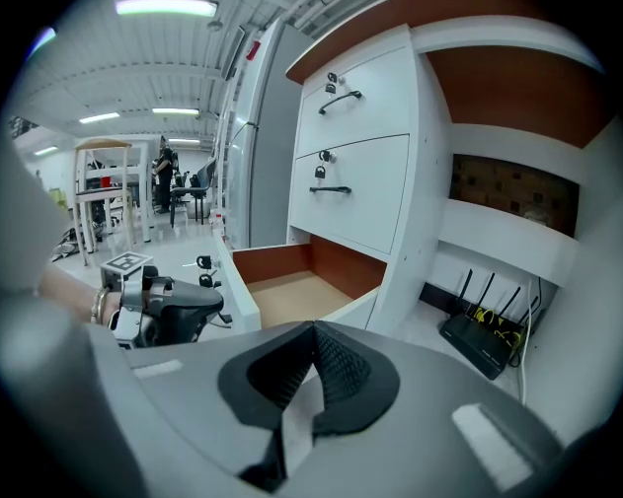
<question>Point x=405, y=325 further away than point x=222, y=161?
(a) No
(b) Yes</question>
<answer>a</answer>
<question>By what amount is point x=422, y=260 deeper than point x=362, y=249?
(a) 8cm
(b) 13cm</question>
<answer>a</answer>
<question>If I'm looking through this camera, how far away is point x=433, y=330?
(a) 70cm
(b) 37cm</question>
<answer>b</answer>
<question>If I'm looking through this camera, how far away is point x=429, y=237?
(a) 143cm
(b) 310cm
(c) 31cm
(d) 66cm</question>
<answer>c</answer>
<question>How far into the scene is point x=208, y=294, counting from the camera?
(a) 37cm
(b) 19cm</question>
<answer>b</answer>
